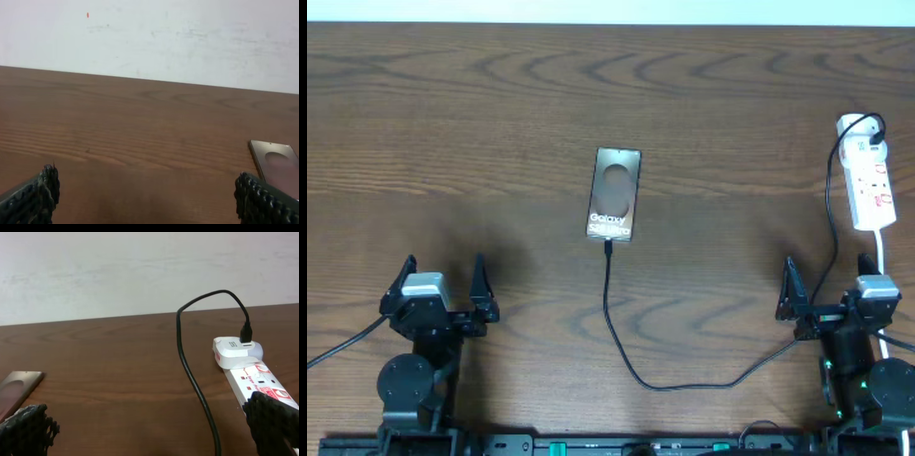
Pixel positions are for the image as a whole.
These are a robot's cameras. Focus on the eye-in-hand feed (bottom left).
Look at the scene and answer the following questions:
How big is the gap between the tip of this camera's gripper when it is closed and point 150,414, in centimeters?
22.0

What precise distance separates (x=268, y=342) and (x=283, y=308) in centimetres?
20.4

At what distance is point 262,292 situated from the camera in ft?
1.91

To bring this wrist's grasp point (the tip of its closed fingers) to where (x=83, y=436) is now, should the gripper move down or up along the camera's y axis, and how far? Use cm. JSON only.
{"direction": "down", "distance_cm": 9.6}

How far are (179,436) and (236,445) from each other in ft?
0.23

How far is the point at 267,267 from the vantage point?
1.800ft

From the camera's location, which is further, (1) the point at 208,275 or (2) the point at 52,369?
(1) the point at 208,275

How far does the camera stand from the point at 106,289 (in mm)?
584

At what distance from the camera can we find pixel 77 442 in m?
0.27

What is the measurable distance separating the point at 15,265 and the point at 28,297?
0.313ft

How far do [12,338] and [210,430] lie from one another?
57.5 centimetres

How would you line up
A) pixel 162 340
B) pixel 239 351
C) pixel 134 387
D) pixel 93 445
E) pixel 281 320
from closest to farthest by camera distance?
1. pixel 93 445
2. pixel 239 351
3. pixel 134 387
4. pixel 162 340
5. pixel 281 320

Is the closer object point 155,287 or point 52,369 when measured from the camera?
point 52,369

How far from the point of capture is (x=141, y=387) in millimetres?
355

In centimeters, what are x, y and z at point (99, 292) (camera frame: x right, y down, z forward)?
(-14.8, -15.2, 58.9)

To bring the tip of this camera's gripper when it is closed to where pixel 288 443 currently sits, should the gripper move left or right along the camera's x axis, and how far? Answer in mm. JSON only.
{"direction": "right", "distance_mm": 49}

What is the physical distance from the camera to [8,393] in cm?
35.2

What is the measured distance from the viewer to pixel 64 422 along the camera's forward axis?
0.984 feet

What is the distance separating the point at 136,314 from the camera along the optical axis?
2.045 ft

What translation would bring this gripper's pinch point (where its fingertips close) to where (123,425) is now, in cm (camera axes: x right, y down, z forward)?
(-3.2, 8.3, 19.4)

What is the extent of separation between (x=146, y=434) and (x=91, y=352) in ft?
0.82

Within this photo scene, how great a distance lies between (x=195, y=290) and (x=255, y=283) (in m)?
0.16

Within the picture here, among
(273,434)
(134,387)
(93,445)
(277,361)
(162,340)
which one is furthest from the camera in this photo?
(162,340)

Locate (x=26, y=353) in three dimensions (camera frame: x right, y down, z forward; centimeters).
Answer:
(-30.5, 2.4, 48.3)

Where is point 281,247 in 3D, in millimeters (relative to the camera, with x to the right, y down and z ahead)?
(333, -244, 524)

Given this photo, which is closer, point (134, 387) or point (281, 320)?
point (134, 387)

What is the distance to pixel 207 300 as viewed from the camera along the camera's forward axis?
60.5cm
